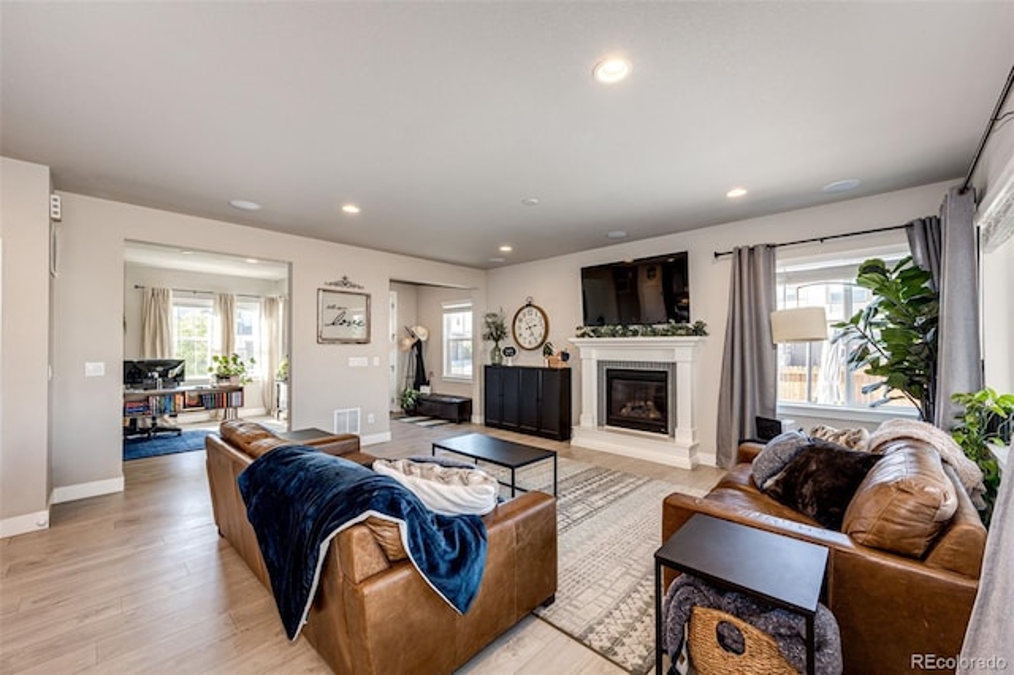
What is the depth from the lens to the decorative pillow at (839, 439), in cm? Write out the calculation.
Edges: (809, 432), (869, 436)
Physical size across the view ≈ 39.0 cm
Apparent size = √((869 - 809)² + (436 - 432)²) = 60 px
Focal length ≈ 420 px
Distance from the camera = focal length · physical size / apparent size = 420 · 39.0 / 60 = 273.0 cm
